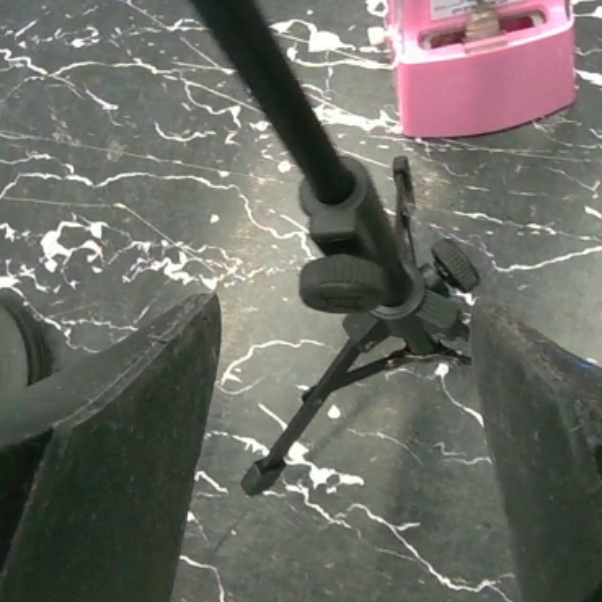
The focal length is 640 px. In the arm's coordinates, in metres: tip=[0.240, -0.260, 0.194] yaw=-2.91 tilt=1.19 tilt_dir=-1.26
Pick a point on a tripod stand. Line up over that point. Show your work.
Tripod stand: at (369, 278)
Where the gripper would land: (418, 378)
Gap right in the image ≈ 0.003 m
Gap up in the image ≈ 0.013 m
Image right, in the arm's axes = (cos(yaw), sin(yaw)) = (cos(-2.91), sin(-2.91)) = (-0.973, -0.230)
Image up, in the arm's axes = (-sin(yaw), cos(yaw)) = (0.230, -0.973)
Move = gap right * image right + gap up * image up = 0.003 * (-0.973, -0.230) + 0.013 * (0.230, -0.973) = (0.000, -0.013) m
Goal = tip + move = (0.240, -0.260) + (0.000, -0.013) = (0.240, -0.273) m
Length of the move = sqrt(0.000^2 + (-0.013)^2) = 0.013 m
Lined up before the move (within 0.02 m)? 0.013 < 0.02, so yes
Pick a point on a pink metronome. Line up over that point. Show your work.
Pink metronome: at (482, 41)
Where the gripper would land: (418, 378)
Gap right in the image ≈ 0.039 m
Gap up in the image ≈ 0.139 m
Image right, in the arm's axes = (cos(yaw), sin(yaw)) = (cos(-2.91), sin(-2.91)) = (-0.973, -0.230)
Image up, in the arm's axes = (-sin(yaw), cos(yaw)) = (0.230, -0.973)
Move = gap right * image right + gap up * image up = 0.039 * (-0.973, -0.230) + 0.139 * (0.230, -0.973) = (-0.006, -0.144) m
Goal = tip + move = (0.240, -0.260) + (-0.006, -0.144) = (0.234, -0.404) m
Length of the move = sqrt((-0.006)^2 + (-0.144)^2) = 0.144 m
Lined up before the move (within 0.02 m)? 0.144 >= 0.02, so no
